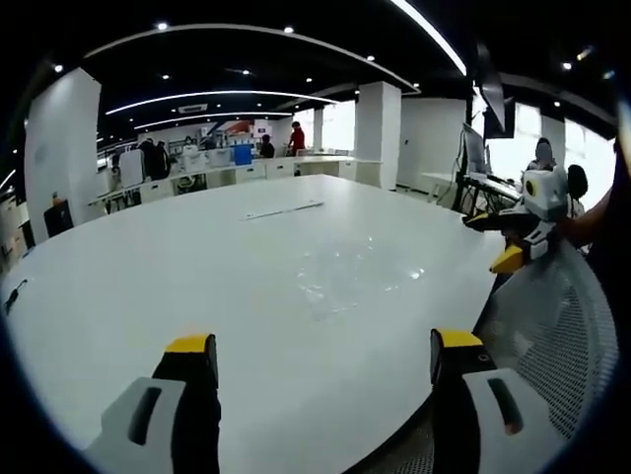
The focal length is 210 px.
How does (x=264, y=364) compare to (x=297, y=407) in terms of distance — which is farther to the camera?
(x=264, y=364)

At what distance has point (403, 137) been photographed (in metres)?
4.47

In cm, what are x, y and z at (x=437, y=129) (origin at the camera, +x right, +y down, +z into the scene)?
(260.6, -246.3, 375.7)

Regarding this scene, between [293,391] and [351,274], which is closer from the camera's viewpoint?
[293,391]

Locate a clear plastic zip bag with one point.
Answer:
(352, 271)

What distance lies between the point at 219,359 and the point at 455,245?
53.9cm

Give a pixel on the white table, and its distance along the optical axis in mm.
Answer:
[176,267], 340 mm

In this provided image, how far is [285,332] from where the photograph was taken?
234 mm

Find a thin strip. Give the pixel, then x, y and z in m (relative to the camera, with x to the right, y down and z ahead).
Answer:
[284, 211], at (-0.115, -0.085, 0.644)

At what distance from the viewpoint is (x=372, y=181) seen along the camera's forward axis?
4138mm

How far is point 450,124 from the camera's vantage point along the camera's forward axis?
3473 mm

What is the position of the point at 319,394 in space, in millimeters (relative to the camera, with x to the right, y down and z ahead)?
(-1, 147, 161)

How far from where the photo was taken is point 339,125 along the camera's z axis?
5366 mm

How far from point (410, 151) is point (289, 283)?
5.15m

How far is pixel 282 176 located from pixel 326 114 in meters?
4.33

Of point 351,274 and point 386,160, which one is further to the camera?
point 386,160

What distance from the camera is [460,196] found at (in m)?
0.87

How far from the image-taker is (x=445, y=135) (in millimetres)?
3653

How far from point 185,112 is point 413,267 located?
610.3 centimetres

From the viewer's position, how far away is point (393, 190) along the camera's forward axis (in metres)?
4.54
